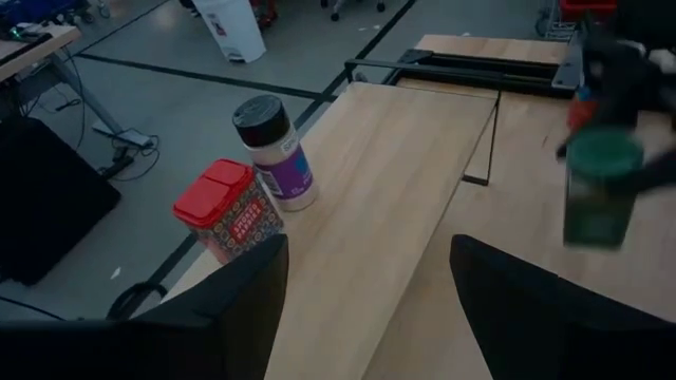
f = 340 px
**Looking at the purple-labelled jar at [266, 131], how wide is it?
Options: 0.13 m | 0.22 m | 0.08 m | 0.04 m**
0.04 m

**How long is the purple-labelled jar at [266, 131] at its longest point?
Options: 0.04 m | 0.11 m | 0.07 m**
0.11 m

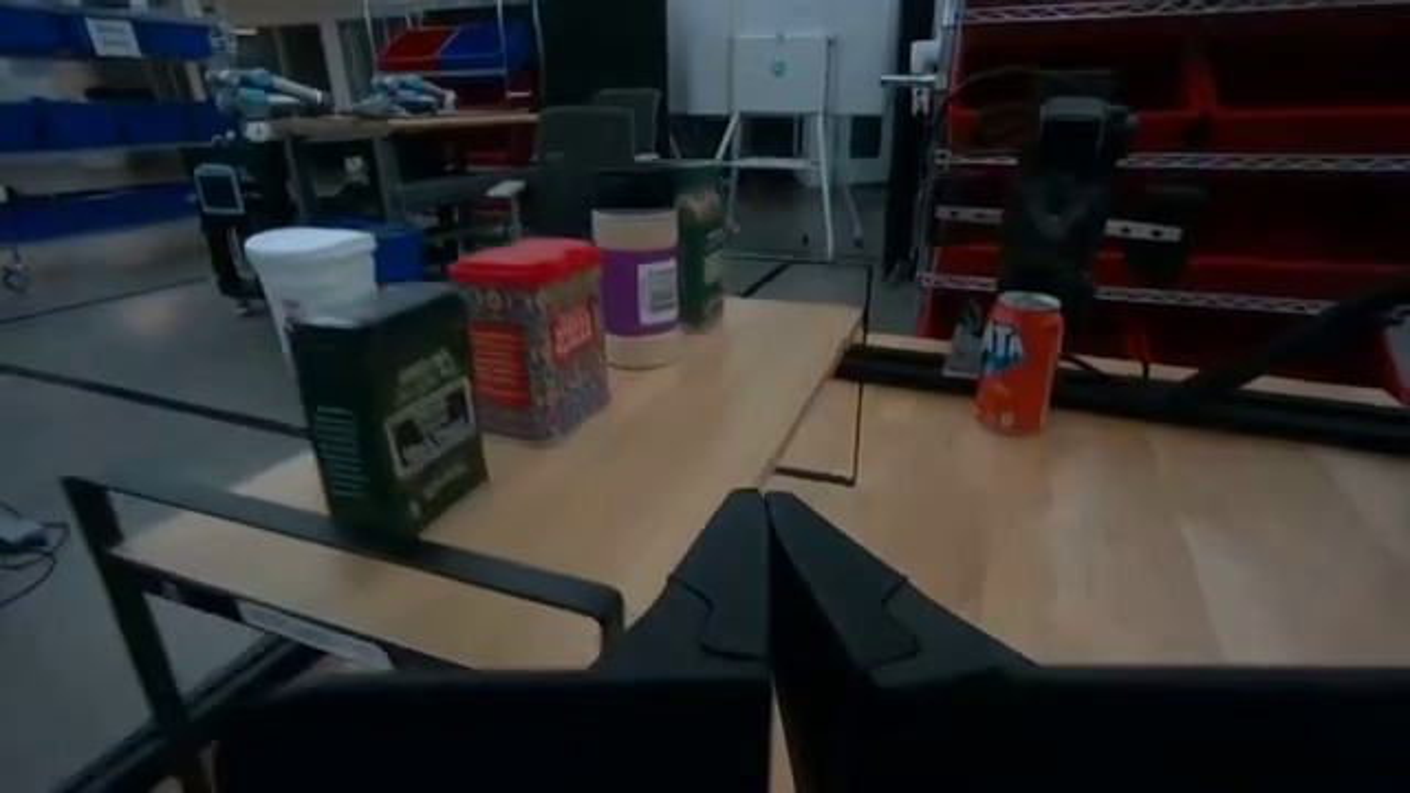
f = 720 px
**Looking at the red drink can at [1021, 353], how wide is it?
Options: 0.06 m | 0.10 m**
0.06 m

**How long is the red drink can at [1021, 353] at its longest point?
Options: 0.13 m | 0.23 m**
0.13 m

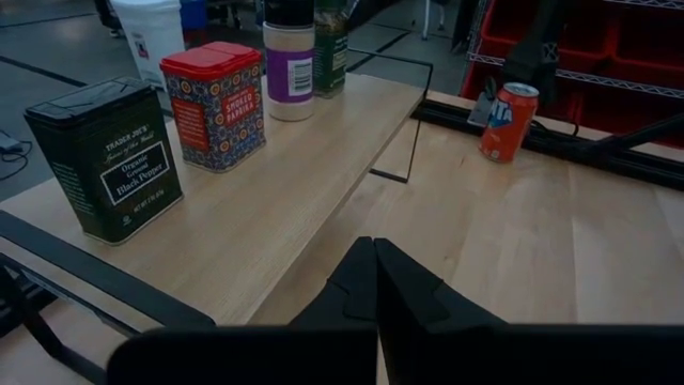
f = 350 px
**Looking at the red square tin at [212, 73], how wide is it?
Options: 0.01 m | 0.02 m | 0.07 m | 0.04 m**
0.07 m

